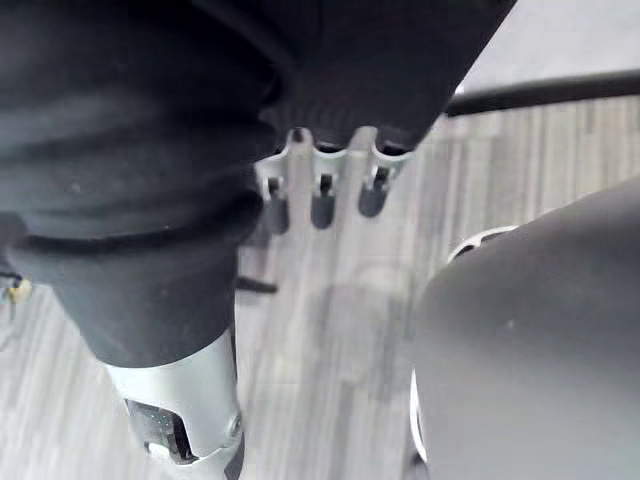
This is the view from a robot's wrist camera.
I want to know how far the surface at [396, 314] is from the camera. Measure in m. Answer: approx. 0.602 m
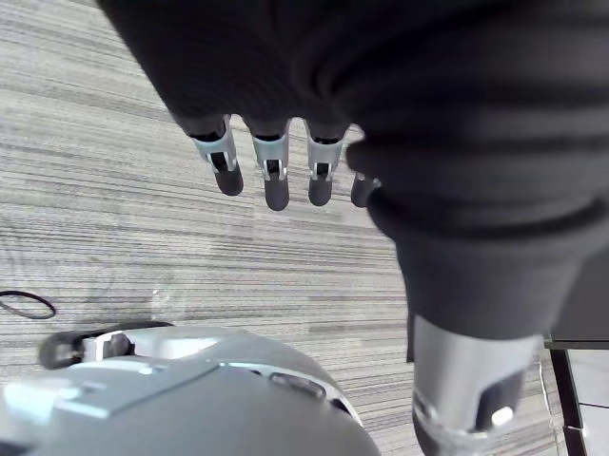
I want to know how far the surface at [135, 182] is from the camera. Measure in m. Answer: approx. 0.545 m
